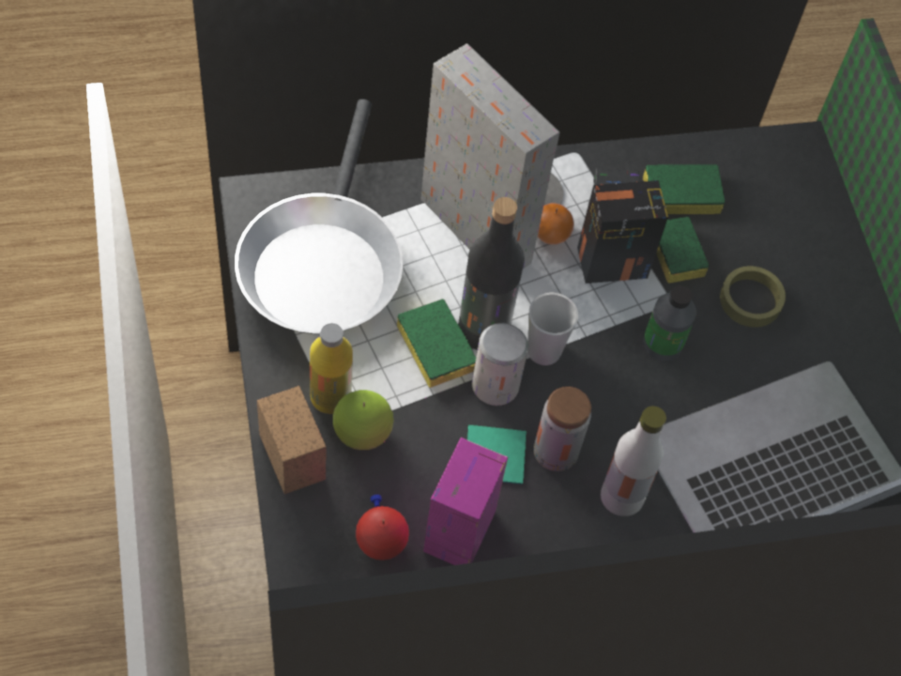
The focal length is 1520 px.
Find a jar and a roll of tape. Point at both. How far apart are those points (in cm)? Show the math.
Jar: at (562, 428), depth: about 198.5 cm
Roll of tape: at (758, 277), depth: about 226.7 cm
Offset in the image plane: about 37.7 cm
Depth offset = 226.7 - 198.5 = 28.2 cm
Straight-line distance = sqrt(offset in the image plane^2 + depth offset^2) = sqrt(37.7^2 + 28.2^2) = 47.1 cm
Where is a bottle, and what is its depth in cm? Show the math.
Location: (330, 368)
Edges: (310, 368), (352, 368)
Size in the image = 352 - 310 = 42 px
Physical size: about 5.6 cm
Depth = focal length * physical size / size in the image = 1520 * 5.6 / 42 = 202.7 cm
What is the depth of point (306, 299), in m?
2.197
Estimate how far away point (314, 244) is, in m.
2.247
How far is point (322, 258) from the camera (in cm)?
223.5
